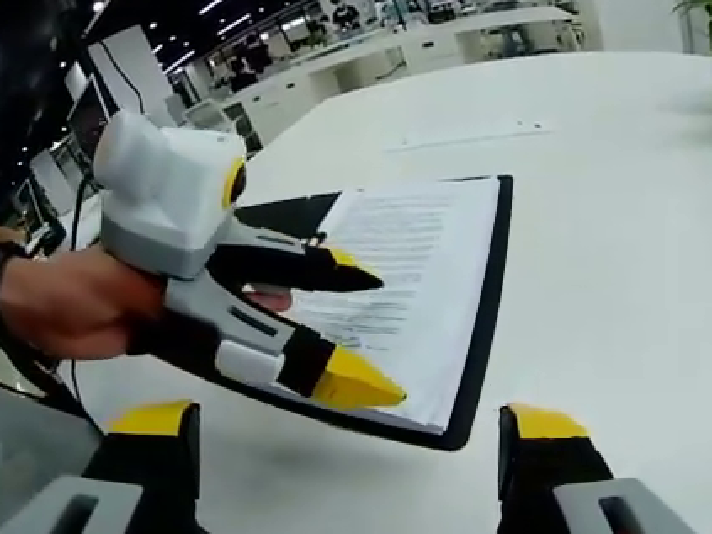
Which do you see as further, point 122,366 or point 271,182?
point 271,182

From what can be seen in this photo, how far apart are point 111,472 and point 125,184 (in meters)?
0.121

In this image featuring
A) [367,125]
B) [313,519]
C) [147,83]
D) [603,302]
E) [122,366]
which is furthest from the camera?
[147,83]

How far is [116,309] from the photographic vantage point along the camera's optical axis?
160 mm

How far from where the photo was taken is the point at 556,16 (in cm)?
163.6

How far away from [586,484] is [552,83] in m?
0.780

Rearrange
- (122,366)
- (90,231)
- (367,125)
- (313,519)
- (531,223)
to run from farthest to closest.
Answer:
1. (367,125)
2. (90,231)
3. (122,366)
4. (531,223)
5. (313,519)

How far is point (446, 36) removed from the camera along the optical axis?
1915mm

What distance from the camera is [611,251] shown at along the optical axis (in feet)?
0.826

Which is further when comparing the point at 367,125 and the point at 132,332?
the point at 367,125

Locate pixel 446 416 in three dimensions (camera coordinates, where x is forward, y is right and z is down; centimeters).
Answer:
(20.4, 5.7, 9.4)

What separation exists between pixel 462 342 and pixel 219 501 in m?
0.215

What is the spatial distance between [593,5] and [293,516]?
2.996 metres

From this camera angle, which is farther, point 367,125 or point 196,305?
point 367,125

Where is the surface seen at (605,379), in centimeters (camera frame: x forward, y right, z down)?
(18.1, 16.2, 7.4)

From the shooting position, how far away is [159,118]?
3743 millimetres

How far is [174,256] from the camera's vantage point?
0.153 m

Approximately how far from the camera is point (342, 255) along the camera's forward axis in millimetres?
268

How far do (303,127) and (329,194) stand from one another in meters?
0.534

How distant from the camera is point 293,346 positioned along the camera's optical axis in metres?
0.167

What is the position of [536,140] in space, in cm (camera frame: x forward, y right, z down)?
(43.5, 25.7, -17.6)

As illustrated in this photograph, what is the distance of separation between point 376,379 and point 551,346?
5.25 inches

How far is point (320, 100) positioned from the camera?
2574 millimetres
